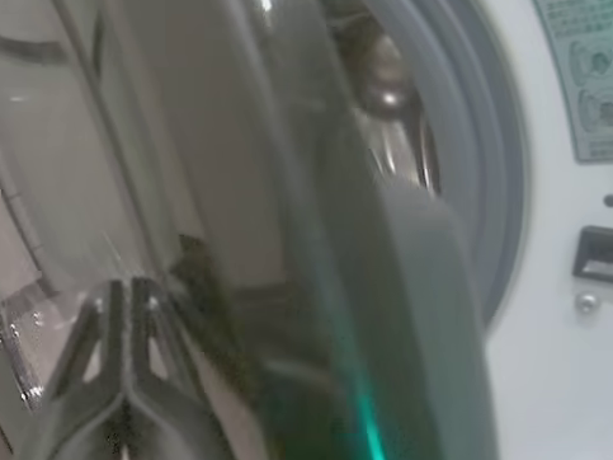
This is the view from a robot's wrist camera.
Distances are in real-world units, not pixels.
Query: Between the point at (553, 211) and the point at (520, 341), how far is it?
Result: approximately 0.065 m
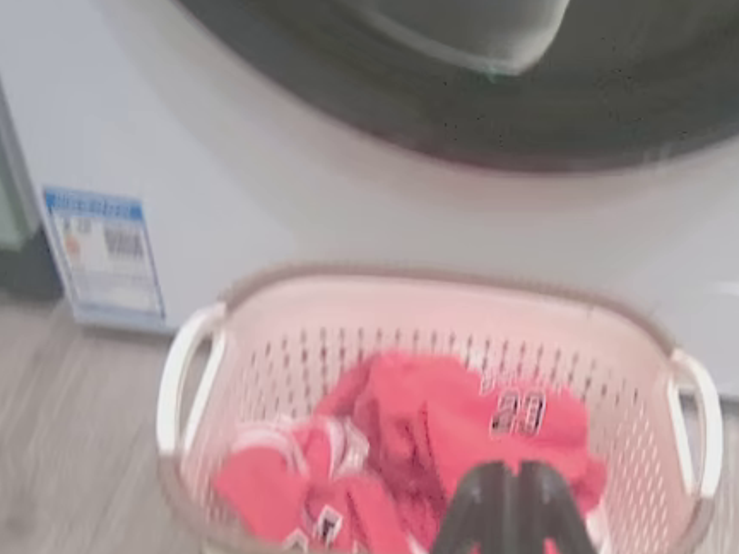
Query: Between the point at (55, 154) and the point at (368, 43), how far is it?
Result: approximately 0.249 m
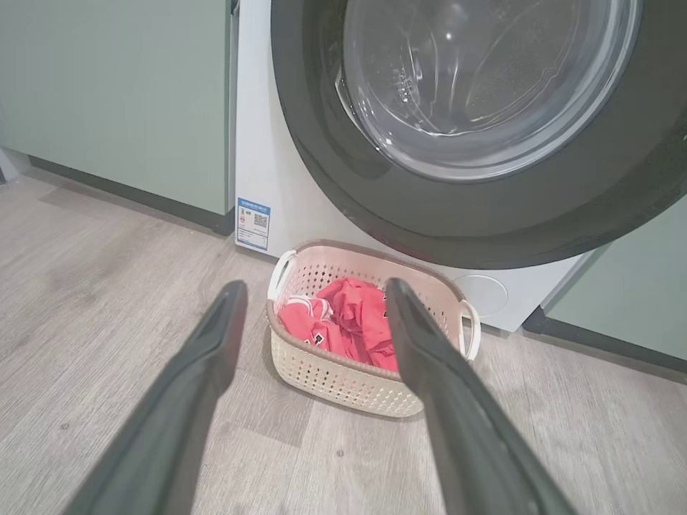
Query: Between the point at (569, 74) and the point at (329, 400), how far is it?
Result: approximately 0.572 m
